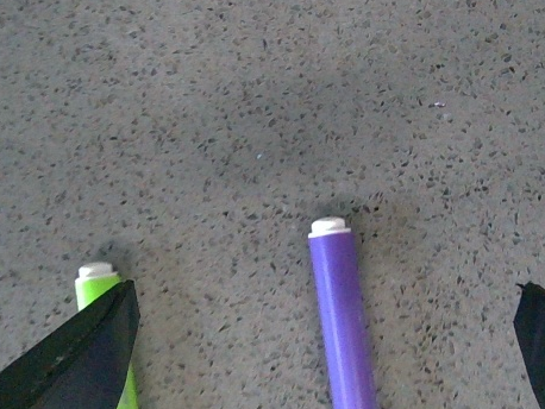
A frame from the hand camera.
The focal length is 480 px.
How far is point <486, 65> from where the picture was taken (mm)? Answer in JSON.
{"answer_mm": 170}
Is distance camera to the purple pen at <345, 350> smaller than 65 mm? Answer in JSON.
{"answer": false}
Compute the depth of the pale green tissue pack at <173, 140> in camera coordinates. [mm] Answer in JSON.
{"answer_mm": null}
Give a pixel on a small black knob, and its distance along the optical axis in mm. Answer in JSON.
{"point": null, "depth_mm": null}
